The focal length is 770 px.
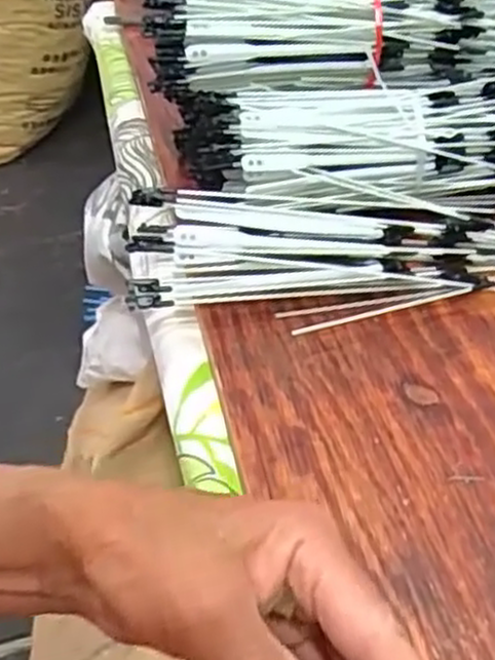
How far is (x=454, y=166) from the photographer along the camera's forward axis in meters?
0.570

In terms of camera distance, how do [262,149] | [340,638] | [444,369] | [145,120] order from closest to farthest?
[340,638], [444,369], [262,149], [145,120]

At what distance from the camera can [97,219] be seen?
35.89 inches

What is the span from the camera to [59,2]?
2143mm

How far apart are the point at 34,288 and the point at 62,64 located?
810 mm

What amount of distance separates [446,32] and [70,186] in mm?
1717

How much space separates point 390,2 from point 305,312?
0.250 metres

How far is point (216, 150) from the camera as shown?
563 millimetres

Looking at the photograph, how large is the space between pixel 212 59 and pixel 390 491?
0.330 m

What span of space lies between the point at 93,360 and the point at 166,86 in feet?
1.685

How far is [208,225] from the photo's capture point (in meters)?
0.531

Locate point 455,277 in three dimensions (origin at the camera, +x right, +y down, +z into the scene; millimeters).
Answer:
(150, -38, 543)

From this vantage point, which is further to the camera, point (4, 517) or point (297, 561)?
point (4, 517)

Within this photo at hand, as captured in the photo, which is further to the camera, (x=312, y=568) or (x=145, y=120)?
(x=145, y=120)

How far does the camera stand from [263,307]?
1.775ft

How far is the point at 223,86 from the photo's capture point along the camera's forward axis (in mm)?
578

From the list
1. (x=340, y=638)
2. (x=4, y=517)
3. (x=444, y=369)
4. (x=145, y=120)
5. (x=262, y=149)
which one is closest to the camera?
(x=340, y=638)

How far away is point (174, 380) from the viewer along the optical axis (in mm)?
524

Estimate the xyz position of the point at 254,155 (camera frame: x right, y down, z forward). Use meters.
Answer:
(0.005, -0.128, 0.554)

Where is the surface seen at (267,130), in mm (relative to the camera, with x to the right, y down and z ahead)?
(15, -148, 559)

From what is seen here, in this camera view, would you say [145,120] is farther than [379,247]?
Yes

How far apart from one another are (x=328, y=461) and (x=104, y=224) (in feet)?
1.679

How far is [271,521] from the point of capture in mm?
284
